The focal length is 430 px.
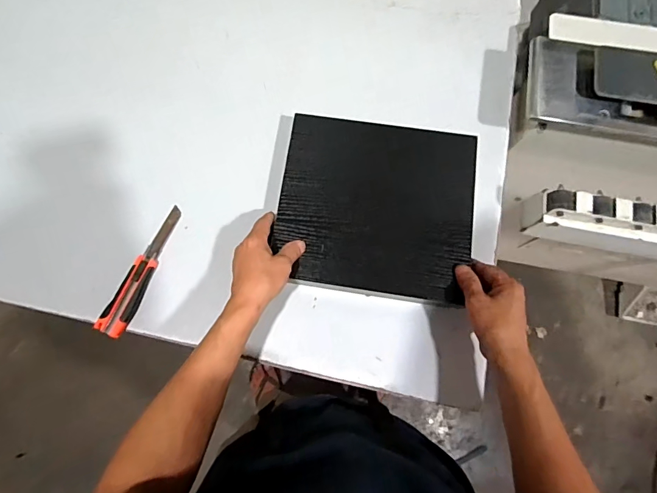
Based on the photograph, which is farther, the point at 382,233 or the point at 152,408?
the point at 382,233

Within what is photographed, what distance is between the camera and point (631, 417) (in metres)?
1.59

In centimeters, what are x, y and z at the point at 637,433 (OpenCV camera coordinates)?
(105.1, 63.7, 158.4)

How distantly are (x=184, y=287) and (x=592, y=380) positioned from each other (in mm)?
1529

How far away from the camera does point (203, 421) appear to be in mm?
457

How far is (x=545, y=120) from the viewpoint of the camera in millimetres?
634

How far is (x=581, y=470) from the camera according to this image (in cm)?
45.6

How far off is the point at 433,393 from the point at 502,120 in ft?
1.43

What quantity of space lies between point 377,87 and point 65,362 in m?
1.45

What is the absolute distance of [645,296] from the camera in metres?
1.51

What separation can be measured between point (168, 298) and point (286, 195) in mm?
237

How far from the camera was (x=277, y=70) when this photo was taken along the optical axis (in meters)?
0.73

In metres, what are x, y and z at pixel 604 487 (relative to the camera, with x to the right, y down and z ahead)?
(0.939, 0.824, 1.585)

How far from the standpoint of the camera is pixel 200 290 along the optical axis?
0.64 m

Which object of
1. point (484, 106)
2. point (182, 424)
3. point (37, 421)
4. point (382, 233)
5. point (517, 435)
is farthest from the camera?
point (37, 421)

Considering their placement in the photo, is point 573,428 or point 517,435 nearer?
point 517,435

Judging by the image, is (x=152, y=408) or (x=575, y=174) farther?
(x=575, y=174)

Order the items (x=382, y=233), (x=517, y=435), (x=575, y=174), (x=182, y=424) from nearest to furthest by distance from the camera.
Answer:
(x=182, y=424), (x=517, y=435), (x=382, y=233), (x=575, y=174)

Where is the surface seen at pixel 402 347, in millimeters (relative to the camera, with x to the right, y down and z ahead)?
(103, 143, 625)

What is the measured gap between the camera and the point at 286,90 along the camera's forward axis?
73.7 cm

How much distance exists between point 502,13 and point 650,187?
1.388 feet

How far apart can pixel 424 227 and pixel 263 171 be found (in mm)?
303

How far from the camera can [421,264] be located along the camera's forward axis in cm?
60.6
